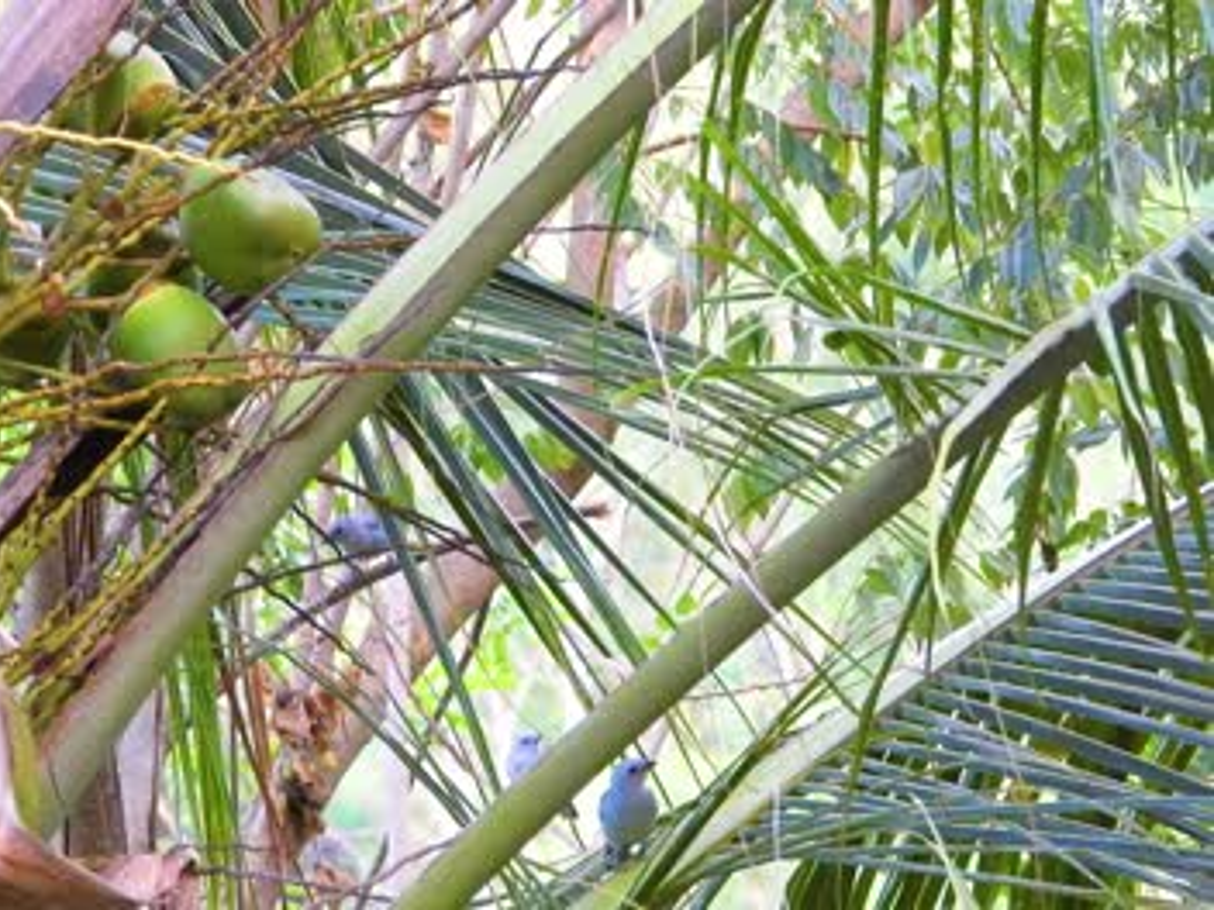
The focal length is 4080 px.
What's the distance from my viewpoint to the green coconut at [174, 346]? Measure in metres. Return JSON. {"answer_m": 3.63}
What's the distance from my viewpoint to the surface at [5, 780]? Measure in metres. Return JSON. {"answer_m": 3.27}
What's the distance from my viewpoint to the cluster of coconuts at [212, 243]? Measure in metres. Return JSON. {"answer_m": 3.72}
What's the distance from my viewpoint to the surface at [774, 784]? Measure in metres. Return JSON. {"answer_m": 4.50}
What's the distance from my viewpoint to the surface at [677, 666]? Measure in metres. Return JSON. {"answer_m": 3.99}
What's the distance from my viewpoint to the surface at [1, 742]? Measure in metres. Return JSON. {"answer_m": 3.30}
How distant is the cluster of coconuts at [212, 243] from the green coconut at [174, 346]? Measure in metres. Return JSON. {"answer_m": 0.13}
